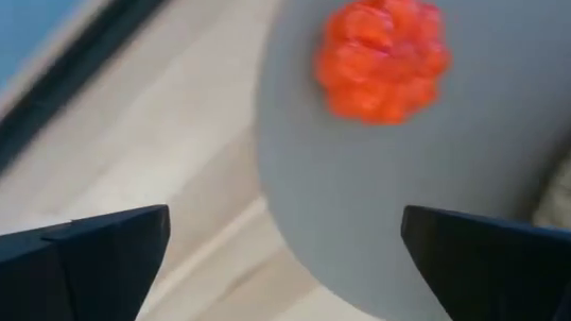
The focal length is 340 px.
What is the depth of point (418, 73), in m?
0.20
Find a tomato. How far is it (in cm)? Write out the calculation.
Position in the image: (384, 51)
Edge pixels: (315, 71), (445, 45)
Apparent size = √((445 − 315)² + (71 − 45)²) = 133 px
Actual size ≈ 7.6 cm
Depth = focal length × actual size / apparent size = 340 × 7.6 / 133 = 19.4 cm
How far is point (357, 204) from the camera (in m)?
0.27
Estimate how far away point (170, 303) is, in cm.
28.3
